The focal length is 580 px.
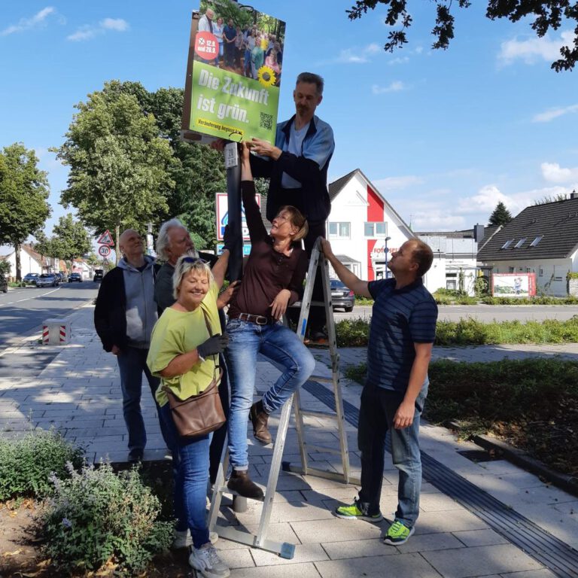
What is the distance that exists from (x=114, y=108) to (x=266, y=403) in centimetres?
3813

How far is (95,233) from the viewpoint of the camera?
47.4m

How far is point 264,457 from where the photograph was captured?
18.6ft

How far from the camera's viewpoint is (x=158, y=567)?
345 centimetres

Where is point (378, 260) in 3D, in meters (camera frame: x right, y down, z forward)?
(7.06, -2.22, 45.69)

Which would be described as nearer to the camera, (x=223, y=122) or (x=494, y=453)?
(x=223, y=122)

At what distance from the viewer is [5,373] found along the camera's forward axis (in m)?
10.8

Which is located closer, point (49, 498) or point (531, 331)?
point (49, 498)

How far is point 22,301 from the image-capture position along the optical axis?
34.8 m

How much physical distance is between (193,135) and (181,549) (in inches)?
103

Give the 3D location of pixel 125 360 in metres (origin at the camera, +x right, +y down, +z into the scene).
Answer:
(-1.45, 0.63, 5.16)

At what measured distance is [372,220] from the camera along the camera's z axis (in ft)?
152

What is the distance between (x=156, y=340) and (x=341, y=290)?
83.0 ft

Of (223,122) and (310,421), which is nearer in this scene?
(223,122)

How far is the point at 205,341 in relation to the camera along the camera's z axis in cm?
329

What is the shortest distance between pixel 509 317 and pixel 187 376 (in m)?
23.6

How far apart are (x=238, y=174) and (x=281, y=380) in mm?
1370

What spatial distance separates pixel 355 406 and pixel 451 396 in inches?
52.6

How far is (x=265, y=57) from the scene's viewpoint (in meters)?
3.65

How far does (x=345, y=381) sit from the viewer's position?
10.1 m

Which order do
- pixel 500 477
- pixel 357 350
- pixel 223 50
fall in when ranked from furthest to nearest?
pixel 357 350 > pixel 500 477 > pixel 223 50

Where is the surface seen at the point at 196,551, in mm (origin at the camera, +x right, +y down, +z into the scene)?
(-533, 1515, 3361)

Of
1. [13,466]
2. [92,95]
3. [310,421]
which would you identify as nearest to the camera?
[13,466]
